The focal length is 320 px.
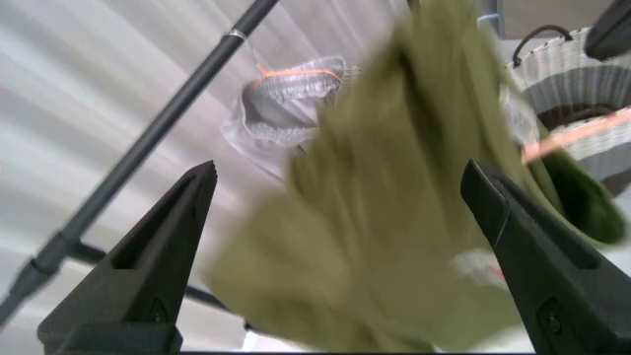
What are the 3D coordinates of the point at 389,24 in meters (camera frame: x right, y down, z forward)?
(0.332, -0.670, 1.381)

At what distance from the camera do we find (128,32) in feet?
2.907

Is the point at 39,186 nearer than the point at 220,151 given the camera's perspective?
Yes

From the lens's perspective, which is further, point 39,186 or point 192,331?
point 192,331

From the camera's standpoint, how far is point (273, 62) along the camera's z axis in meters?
1.151

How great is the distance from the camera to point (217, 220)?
121.0 centimetres

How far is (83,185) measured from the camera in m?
0.939

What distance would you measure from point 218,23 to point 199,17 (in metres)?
0.059

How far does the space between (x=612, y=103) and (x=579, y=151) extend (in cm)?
33.0

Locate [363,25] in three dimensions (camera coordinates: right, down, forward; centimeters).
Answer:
(20.9, -64.1, 133.0)

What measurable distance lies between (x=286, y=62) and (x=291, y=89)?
69.3 centimetres

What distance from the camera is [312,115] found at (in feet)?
1.898

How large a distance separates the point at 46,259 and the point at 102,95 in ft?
2.211

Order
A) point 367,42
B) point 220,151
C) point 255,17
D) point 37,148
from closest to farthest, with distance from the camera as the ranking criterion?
point 255,17
point 37,148
point 220,151
point 367,42

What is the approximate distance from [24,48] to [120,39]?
212 millimetres

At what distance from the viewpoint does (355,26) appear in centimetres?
131.1

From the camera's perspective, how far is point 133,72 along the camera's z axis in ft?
3.020

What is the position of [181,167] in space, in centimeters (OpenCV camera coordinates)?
(-44.1, -3.9, 107.5)

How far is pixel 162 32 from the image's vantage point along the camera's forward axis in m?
0.935

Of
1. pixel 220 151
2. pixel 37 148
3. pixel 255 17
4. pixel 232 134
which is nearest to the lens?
pixel 255 17

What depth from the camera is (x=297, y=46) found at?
1194mm

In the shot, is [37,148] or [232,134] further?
[37,148]

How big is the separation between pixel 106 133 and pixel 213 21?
47.0 cm
